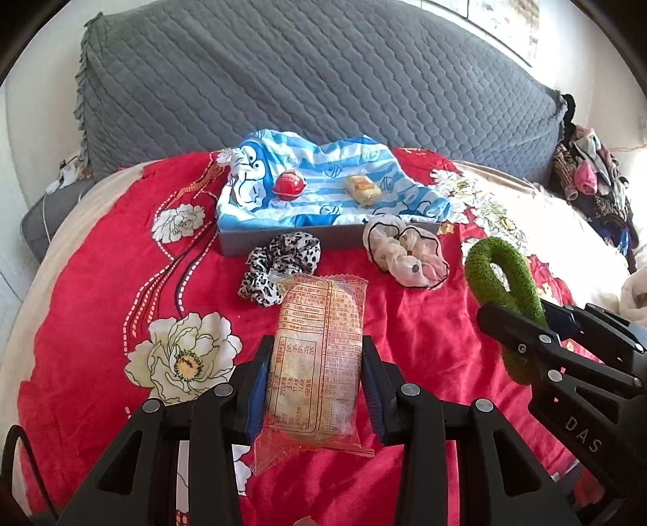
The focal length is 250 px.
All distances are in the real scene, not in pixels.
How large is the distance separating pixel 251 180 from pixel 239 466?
365 millimetres

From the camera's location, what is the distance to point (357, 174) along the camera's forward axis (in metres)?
0.412

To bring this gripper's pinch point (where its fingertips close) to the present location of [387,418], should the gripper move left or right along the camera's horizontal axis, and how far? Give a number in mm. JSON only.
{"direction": "right", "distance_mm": 22}

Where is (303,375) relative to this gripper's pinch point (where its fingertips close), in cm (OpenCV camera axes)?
(-0.6, 0.4, -3.7)

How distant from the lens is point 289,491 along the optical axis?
13.6 cm

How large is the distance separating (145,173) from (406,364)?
626mm

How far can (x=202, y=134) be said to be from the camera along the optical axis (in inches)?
21.69

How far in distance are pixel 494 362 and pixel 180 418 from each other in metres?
0.275

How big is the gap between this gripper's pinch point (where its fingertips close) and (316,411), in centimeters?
4.8

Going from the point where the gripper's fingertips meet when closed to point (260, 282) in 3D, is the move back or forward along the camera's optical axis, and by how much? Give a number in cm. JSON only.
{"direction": "forward", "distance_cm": 10.2}

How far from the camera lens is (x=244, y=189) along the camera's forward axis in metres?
0.366

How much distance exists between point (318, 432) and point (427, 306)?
21.6 cm

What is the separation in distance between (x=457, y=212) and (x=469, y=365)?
0.298 metres

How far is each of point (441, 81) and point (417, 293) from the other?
78.0 centimetres

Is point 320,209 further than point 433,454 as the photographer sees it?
Yes

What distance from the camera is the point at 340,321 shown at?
0.369 ft

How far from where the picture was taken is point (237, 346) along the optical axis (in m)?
0.222

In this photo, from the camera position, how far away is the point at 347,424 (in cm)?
8.5

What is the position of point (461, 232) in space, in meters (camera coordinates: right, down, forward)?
(0.220, -0.071, 0.340)

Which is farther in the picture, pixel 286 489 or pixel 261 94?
pixel 261 94

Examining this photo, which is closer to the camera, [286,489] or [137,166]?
[286,489]

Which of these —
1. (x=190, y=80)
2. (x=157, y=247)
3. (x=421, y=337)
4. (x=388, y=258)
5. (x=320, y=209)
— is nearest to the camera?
(x=421, y=337)

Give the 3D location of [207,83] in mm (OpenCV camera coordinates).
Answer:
(-297, -515, 462)

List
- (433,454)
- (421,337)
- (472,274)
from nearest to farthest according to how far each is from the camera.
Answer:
(433,454)
(472,274)
(421,337)

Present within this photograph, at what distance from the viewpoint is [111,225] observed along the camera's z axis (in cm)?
29.3

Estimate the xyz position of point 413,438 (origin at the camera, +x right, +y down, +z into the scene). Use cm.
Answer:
(2.6, 4.5, 5.6)

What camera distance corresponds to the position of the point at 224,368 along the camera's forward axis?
0.203 metres
